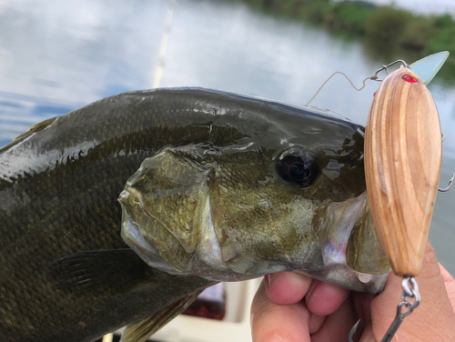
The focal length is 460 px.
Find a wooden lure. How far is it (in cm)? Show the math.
Position in the image: (403, 167)
Endpoints: (403, 67), (403, 275)
Apparent span = 275 - 67 = 208 px
Physical span ≈ 6.8 cm
Depth = focal length * physical span / apparent span = 460 * 6.8 / 208 = 15.0 cm
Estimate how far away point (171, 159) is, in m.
0.20
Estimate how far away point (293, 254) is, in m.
0.18
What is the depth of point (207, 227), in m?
0.19
